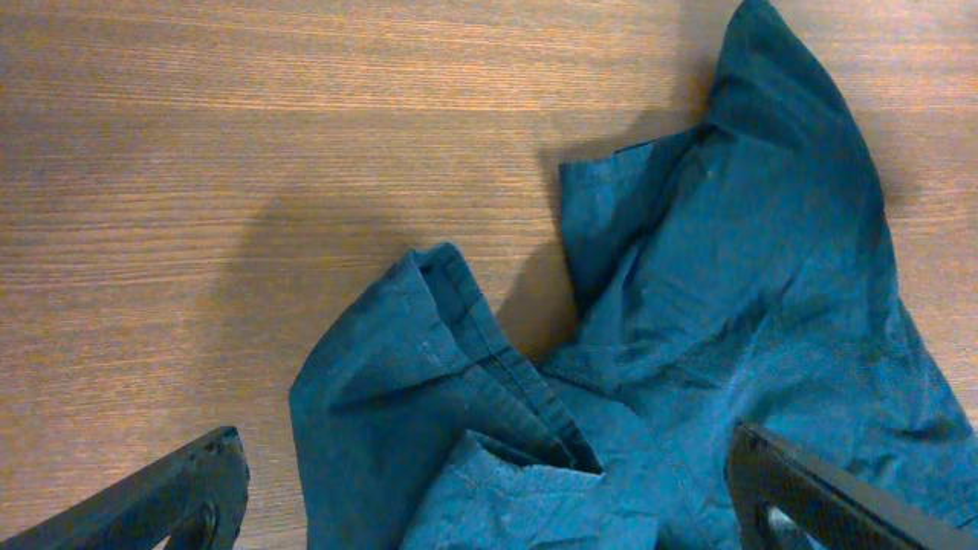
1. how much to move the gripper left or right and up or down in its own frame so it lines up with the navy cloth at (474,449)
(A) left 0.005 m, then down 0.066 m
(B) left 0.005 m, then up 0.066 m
(A) left 0.005 m, then down 0.066 m
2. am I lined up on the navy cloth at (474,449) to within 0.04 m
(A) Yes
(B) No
(B) No
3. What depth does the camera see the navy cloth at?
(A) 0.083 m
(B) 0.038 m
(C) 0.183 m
(C) 0.183 m
